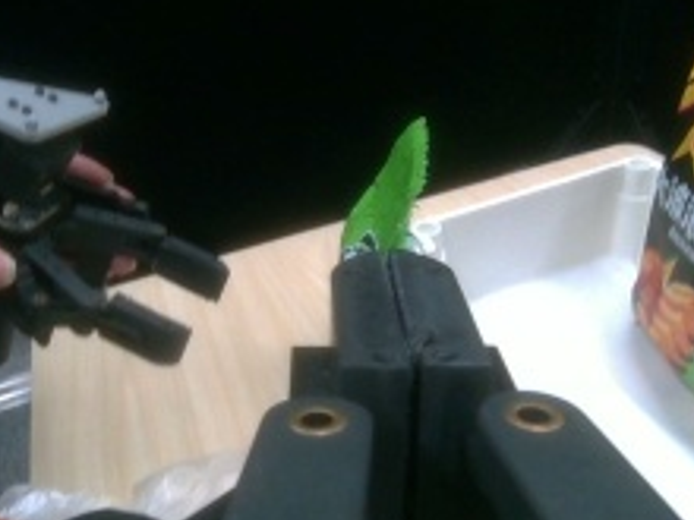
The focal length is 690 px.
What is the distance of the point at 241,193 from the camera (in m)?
1.448

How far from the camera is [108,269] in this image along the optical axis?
379 mm

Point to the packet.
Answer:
(392, 193)

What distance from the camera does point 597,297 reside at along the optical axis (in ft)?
1.661

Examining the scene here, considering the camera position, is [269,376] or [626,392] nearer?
[626,392]

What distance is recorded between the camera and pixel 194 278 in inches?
14.49

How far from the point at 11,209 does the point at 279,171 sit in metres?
1.146

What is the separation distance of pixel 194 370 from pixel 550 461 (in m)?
0.443

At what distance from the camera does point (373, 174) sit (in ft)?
5.045

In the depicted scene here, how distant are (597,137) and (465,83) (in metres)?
0.340

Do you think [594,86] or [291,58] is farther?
[594,86]

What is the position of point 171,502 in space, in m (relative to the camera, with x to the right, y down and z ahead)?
(-0.075, 0.104, 0.290)

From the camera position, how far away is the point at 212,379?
1.564ft

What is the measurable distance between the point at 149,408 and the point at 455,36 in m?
1.167

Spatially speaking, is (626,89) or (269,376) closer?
(269,376)

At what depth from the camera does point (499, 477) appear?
2.61 inches

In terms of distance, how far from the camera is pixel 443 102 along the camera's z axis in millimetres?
1493

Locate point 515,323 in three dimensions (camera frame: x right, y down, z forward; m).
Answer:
(0.119, 0.045, 0.491)
